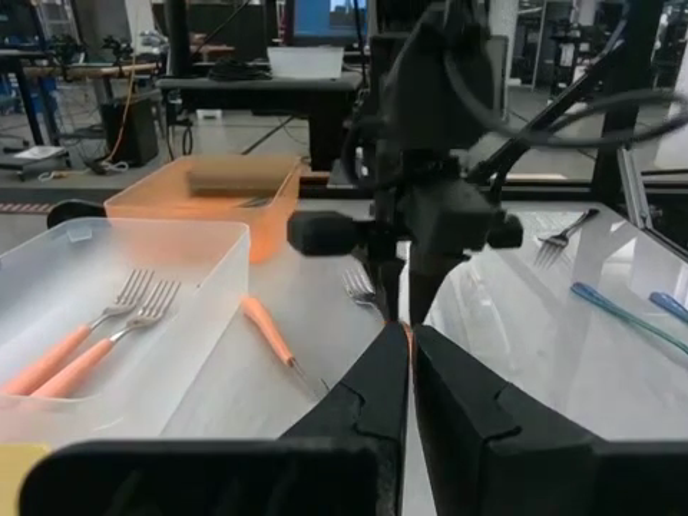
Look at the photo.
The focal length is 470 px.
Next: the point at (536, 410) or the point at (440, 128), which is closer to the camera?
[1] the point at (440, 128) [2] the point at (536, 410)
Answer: 2
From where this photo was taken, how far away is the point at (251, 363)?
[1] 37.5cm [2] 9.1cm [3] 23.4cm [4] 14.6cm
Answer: 1
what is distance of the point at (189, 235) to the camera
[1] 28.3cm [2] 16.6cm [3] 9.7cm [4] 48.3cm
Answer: 4
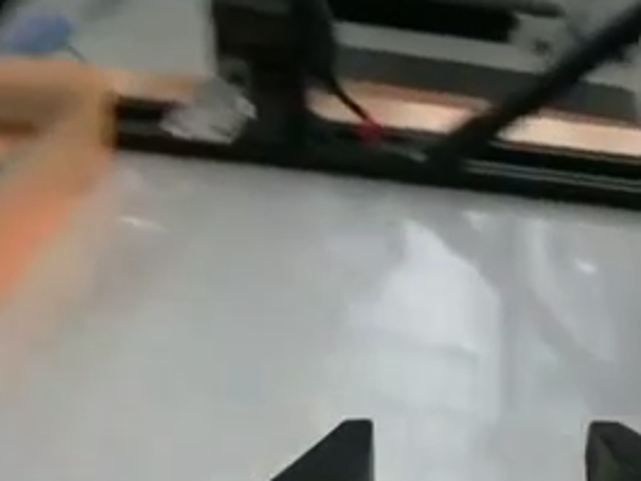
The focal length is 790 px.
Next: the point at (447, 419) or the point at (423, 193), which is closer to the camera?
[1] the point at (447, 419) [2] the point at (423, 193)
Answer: 1
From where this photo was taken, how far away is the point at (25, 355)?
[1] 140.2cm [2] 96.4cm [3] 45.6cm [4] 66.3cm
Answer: 3
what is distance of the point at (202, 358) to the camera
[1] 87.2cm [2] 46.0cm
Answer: 2
